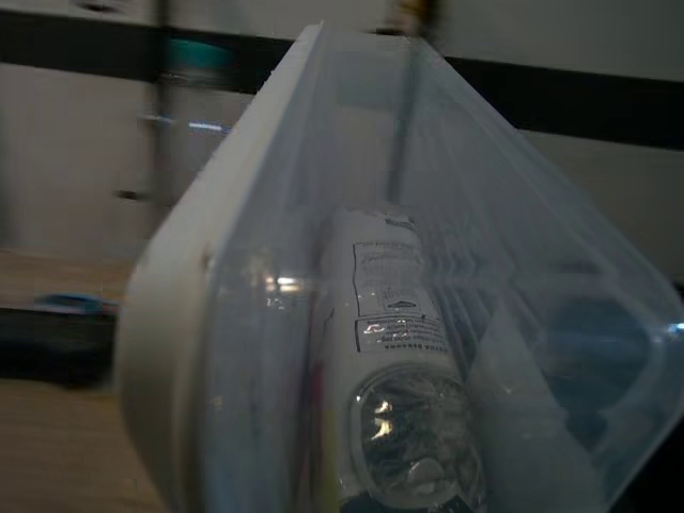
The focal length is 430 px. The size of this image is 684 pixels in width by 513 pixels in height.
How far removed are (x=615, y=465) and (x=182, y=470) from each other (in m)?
0.14

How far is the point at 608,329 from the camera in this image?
0.17 metres

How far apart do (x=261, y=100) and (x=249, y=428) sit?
4.40 inches

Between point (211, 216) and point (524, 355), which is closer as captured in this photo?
point (211, 216)

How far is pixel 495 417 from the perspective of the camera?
0.14 meters

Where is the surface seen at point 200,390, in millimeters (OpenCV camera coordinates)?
(-25, 24, 75)

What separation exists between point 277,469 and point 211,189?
0.231ft

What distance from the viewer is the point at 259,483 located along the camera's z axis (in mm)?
100

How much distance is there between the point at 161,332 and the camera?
0.266 feet

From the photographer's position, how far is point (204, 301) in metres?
0.08

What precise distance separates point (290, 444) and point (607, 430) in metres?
0.11

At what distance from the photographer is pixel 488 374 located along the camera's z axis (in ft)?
0.47

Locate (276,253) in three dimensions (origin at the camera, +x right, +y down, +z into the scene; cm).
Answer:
(-1.8, 0.0, 11.8)

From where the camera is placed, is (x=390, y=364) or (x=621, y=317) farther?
(x=621, y=317)

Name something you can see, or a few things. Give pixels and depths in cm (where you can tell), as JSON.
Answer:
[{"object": "labelled bottle", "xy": [402, 395]}, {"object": "bin", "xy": [245, 321], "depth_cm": 9.5}]

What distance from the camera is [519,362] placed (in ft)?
0.49

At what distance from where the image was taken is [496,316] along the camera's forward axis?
16.0cm

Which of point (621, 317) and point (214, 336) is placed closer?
point (214, 336)
